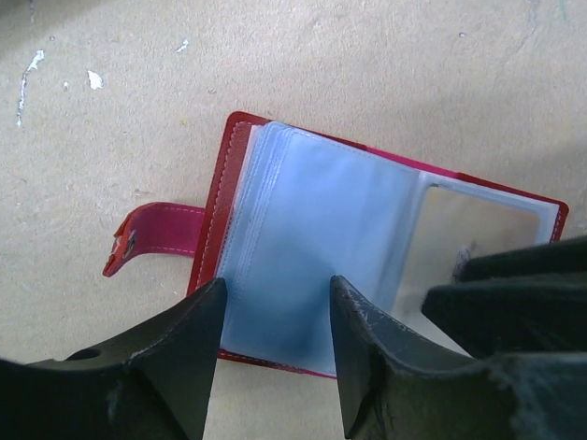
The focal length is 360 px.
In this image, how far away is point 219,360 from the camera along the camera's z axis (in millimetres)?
161

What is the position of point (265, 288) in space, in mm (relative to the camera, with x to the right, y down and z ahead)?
(-11, 27, 146)

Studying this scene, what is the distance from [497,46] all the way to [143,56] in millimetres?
150

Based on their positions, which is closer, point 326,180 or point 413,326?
point 326,180

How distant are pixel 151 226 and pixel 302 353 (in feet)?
0.260

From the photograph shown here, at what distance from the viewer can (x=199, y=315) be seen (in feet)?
0.341

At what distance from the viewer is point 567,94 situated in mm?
163

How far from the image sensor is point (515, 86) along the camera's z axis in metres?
0.160

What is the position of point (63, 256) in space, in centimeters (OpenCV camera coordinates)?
(-9.5, 1.5, 14.8)

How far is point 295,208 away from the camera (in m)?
0.142

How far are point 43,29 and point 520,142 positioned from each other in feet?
0.667

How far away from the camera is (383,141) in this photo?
0.157 meters

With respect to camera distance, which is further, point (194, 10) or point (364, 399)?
point (194, 10)

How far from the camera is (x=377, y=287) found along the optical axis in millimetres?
154

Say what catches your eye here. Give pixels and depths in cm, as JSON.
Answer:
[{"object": "card holder", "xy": [366, 239], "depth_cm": 14.9}]

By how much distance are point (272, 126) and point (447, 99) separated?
0.079 meters

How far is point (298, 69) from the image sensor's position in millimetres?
150
